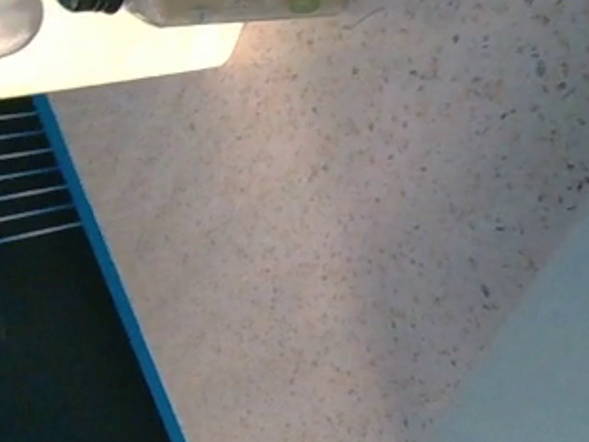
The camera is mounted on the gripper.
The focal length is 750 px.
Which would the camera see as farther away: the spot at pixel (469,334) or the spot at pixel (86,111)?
It would be the spot at pixel (86,111).

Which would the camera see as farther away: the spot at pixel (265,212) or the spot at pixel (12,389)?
It would be the spot at pixel (12,389).

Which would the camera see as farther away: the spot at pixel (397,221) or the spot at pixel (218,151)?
It would be the spot at pixel (218,151).

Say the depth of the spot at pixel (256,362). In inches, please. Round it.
Roughly 18 in from the viewpoint.

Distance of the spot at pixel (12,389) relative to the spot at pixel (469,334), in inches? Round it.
My estimate is 18 in.

